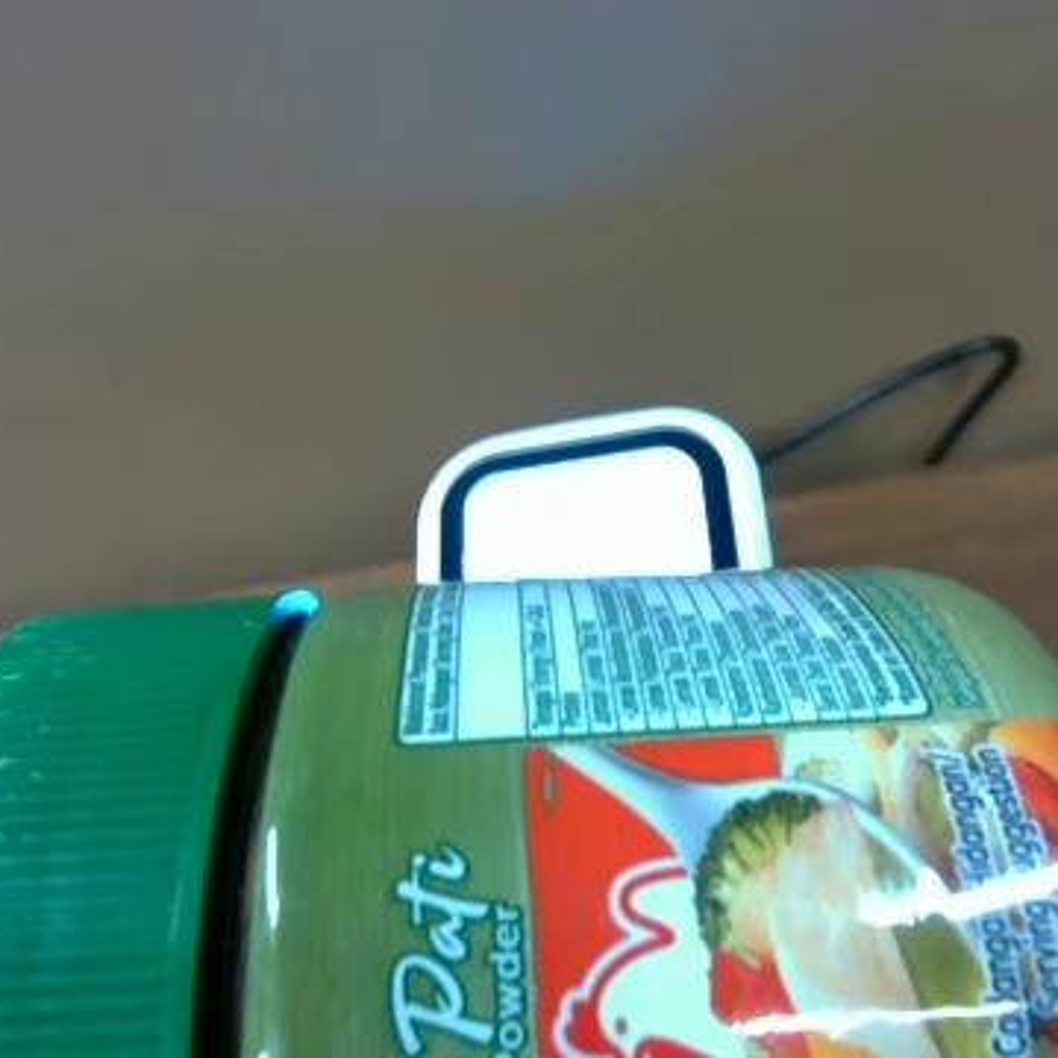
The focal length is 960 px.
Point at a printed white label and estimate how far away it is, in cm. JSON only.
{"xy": [630, 656], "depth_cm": 7.4}
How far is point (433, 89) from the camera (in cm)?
25.1
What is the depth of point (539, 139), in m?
0.261
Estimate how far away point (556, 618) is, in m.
0.079
